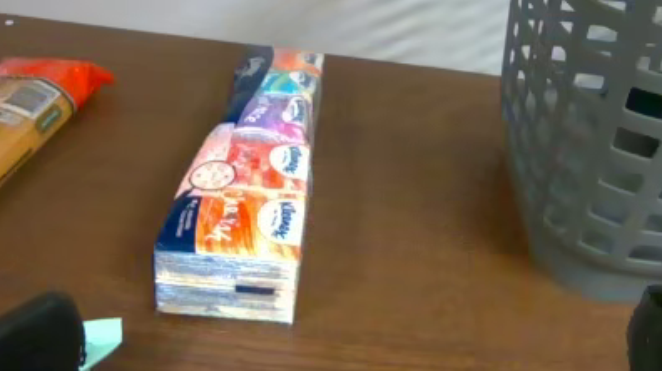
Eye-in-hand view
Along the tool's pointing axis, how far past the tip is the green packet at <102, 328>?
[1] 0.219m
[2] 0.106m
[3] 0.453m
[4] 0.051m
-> 2
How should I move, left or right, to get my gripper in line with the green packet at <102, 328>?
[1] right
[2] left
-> 2
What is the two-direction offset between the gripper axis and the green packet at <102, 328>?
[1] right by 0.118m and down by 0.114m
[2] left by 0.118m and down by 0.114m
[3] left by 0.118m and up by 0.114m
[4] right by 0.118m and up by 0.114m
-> 2
